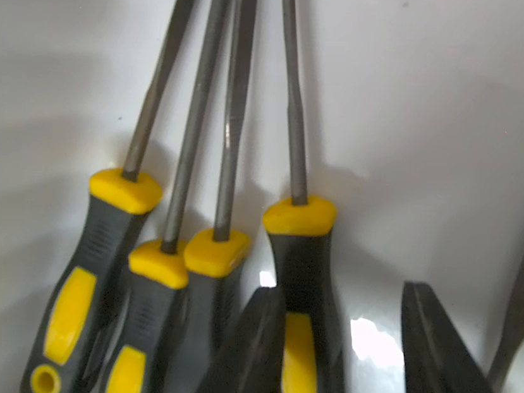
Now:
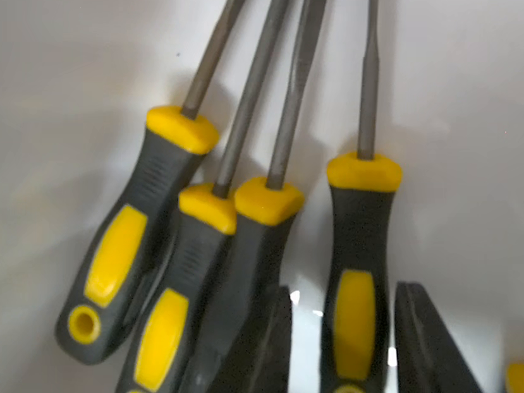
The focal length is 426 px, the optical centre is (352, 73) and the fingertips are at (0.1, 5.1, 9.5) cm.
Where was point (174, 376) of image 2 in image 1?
out of view
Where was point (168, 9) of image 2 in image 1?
[104, 78]
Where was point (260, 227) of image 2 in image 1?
[211, 280]
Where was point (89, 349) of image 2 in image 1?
out of view
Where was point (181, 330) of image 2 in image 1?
[141, 384]
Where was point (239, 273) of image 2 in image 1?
[195, 324]
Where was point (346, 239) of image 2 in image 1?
[286, 283]
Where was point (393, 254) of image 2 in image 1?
[336, 293]
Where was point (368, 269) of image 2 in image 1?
[306, 311]
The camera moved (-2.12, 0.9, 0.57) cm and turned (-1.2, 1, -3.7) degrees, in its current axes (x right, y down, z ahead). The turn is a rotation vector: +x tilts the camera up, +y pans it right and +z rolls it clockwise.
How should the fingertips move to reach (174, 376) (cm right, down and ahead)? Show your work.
Match in image 1: out of view, so can't triangulate
Estimated depth: about 9.8 cm
Right of the camera: about -4.1 cm
Down from the camera: about 6.5 cm
From the fingertips = (right, down, depth) - fingertips = (-4.1, 6.5, 9.8) - (0.1, 5.1, 9.5) = (-4.2, 1.4, 0.3) cm
Between the fingers? maybe
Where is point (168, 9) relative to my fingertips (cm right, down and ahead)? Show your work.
Match in image 1: (104, 78)
Lens distortion: small
With the camera's turn undone = (104, 78) rotated by (1.2, -1, 3.7) degrees = (94, 53)
Disparity in x = 94 - 168 = -74 px
Pixels from centre = 94 - 352 = -258 px
Depth = (focal length * move right - pixels from centre * move ahead) / disparity = (426 * (-2.12) - (-258) * 0.57) / (-74) = (-903.12 - (-147.06)) / (-74) = -756.06 / (-74) = 10.2 cm
Right of the camera = (x - centre x) * depth / focal length = (168 - 352) * 10.2 / 426 = -4.4 cm
Down from the camera = (y - centre y) * depth / focal length = (9 - 73) * 10.2 / 426 = -1.5 cm
From the fingertips = (right, down, depth) - fingertips = (-4.4, -1.5, 10.2) - (0.1, 5.1, 9.5) = (-4.5, -6.6, 0.7) cm
Between the fingers? no
